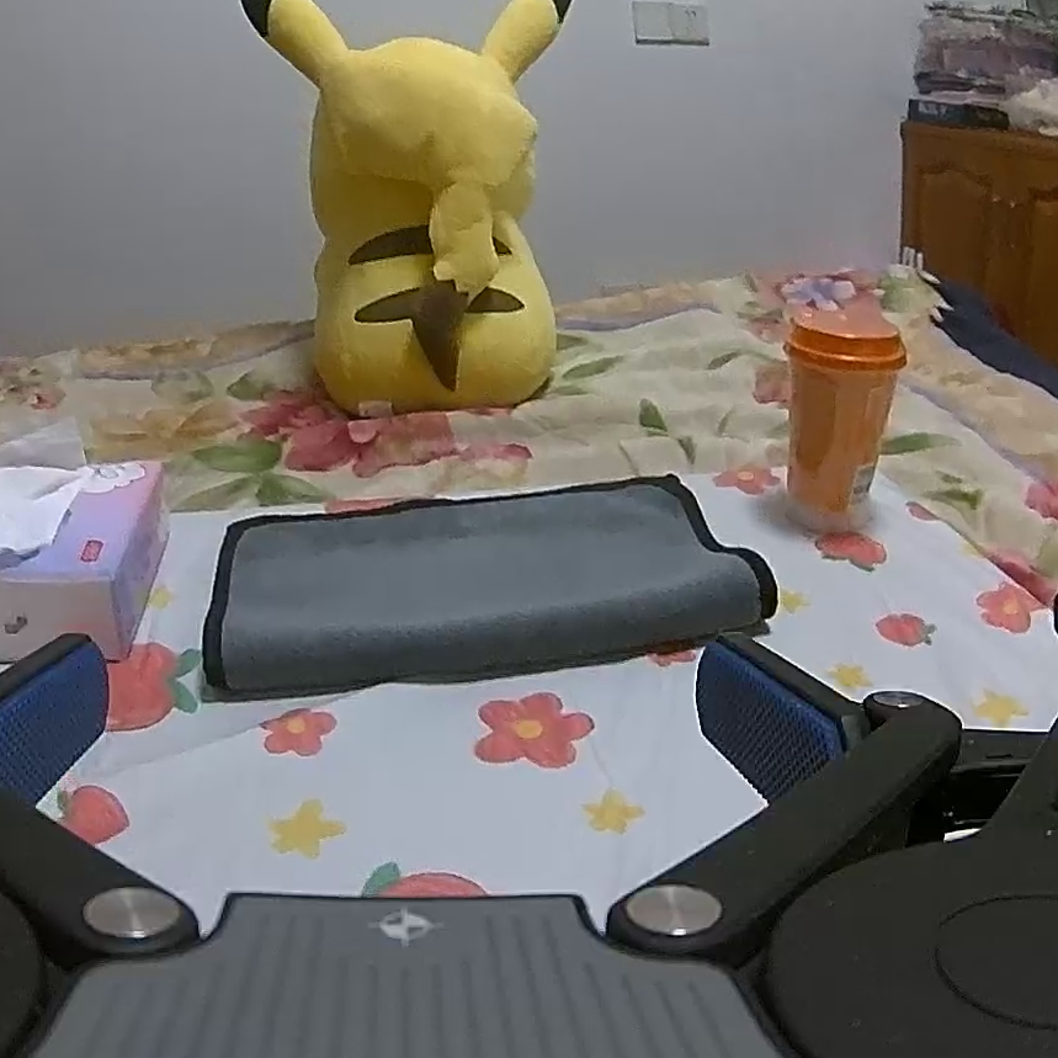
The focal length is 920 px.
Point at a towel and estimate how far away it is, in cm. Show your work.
Position in the image: (482, 581)
Edges: (206, 614), (762, 560)
Apparent size = √((762 - 206)² + (614 - 560)²) = 559 px
Actual size ≈ 30.4 cm
Distance = focal length × actual size / apparent size = 920 × 30.4 / 559 = 50.0 cm
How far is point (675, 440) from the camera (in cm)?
76.0
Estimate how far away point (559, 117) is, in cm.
179.7
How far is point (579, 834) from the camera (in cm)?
33.9
